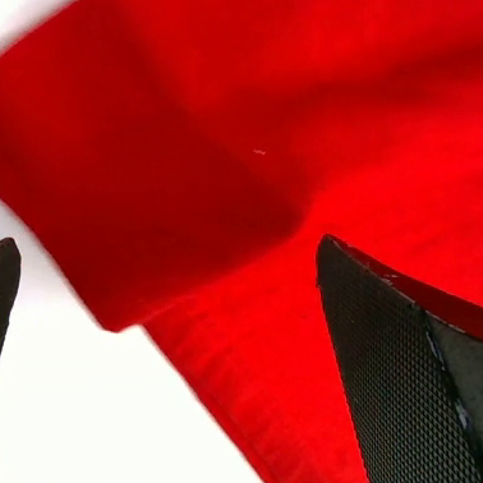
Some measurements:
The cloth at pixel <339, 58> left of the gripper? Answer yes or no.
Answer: no
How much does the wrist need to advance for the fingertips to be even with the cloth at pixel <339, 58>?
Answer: About 4.1 cm, forward only.
